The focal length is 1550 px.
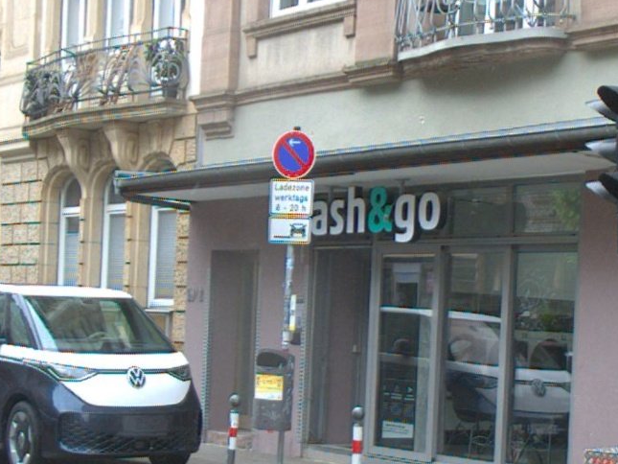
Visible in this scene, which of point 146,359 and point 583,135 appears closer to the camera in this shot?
point 583,135

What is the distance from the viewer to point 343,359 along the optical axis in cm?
1840

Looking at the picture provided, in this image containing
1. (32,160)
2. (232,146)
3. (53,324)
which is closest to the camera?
(53,324)

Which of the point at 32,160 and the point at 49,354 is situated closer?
the point at 49,354

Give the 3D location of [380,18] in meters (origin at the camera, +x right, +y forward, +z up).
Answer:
(0.80, 17.34, 2.24)

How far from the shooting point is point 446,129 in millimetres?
16513

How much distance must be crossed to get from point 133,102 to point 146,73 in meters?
0.44

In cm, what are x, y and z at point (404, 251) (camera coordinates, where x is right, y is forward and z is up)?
(103, 1662, -20)

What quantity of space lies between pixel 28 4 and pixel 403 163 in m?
11.4

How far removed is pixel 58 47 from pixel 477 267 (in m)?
8.45

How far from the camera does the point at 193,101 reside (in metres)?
20.2

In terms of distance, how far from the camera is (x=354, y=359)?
18.4m

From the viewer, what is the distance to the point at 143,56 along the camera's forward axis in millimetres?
22060

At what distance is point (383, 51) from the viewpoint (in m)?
17.3

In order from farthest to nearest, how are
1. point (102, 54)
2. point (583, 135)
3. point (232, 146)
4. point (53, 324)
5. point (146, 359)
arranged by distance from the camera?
point (102, 54) > point (232, 146) > point (53, 324) > point (146, 359) > point (583, 135)

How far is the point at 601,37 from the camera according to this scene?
14.6 metres

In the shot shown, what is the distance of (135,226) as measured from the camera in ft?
72.3

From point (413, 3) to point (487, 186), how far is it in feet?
7.73

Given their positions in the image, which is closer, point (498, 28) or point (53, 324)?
point (498, 28)

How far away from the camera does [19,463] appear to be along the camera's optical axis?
15711mm

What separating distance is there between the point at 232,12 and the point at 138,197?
2529 mm

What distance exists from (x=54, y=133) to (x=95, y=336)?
245 inches

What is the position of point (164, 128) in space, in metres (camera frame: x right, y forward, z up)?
(-1.98, 21.28, 1.33)
